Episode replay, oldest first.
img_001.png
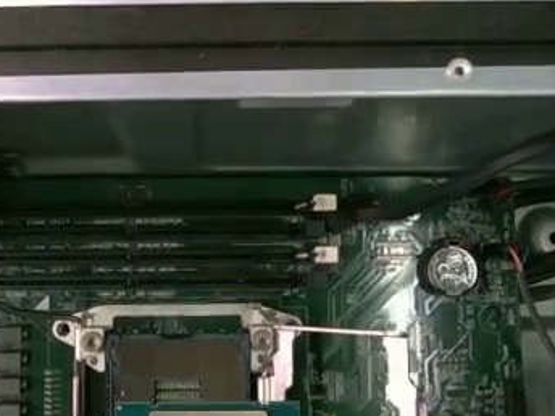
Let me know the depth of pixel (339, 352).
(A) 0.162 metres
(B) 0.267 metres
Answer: B
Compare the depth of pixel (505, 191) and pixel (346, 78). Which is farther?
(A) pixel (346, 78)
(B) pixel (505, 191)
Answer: B
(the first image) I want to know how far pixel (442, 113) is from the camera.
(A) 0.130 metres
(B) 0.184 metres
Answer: B
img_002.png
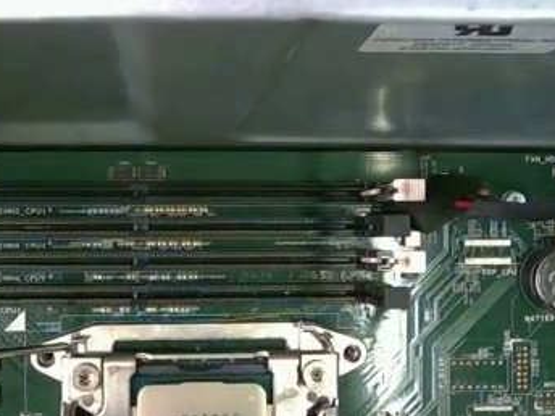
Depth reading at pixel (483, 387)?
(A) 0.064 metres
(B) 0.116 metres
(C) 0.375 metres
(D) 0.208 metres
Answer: D
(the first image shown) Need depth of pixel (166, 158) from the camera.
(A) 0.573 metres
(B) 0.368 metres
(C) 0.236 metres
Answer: C
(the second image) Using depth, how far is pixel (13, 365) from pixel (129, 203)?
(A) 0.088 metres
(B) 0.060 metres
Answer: B
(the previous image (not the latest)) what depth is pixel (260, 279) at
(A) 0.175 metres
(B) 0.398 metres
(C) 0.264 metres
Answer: C
